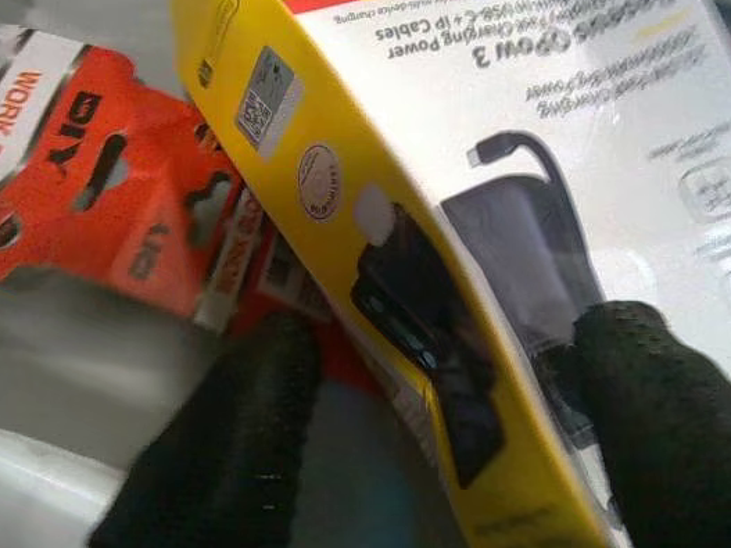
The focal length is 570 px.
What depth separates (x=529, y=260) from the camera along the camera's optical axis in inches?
4.52

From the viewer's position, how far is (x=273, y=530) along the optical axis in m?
0.068

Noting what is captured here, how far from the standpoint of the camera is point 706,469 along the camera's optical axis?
0.060 meters

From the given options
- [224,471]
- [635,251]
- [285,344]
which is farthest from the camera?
[635,251]

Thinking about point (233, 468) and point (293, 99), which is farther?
point (293, 99)

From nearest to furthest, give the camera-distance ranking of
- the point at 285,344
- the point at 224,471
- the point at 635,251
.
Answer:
the point at 224,471 → the point at 285,344 → the point at 635,251

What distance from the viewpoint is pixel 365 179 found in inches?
4.22

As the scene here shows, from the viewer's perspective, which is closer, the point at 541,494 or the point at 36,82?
the point at 541,494

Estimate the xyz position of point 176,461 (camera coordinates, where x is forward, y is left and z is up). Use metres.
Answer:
(0.065, 0.022, -0.022)

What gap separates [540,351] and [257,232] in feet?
0.230

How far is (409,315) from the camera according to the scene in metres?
0.105

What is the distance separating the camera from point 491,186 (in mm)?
119

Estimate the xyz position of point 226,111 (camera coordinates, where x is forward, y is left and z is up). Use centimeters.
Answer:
(13.1, 3.2, 3.7)

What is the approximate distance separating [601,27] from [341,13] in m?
0.064

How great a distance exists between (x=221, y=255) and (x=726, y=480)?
0.105m

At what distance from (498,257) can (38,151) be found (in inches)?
3.98

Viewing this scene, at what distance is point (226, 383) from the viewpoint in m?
0.077

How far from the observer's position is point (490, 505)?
0.093m

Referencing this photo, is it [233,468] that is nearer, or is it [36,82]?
[233,468]

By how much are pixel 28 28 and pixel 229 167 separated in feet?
0.189

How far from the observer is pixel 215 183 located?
138 mm

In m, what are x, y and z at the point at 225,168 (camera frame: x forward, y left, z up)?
(0.141, 0.034, 0.026)
